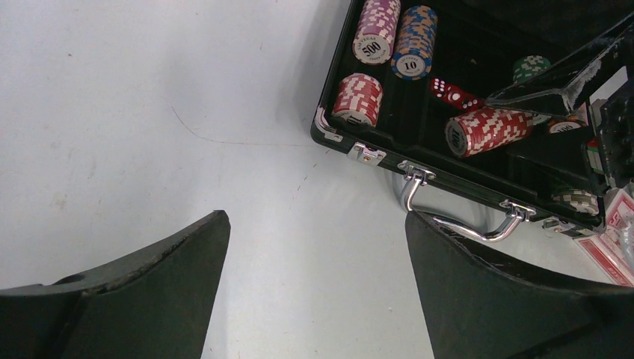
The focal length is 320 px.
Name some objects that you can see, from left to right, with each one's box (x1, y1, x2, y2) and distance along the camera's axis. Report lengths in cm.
red poker chip stack: [332, 73, 383, 126], 26.6 cm
red poker chip stack: [353, 0, 401, 64], 30.3 cm
blue poker chip stack: [391, 5, 438, 81], 31.4 cm
red dice: [431, 78, 484, 112], 32.3 cm

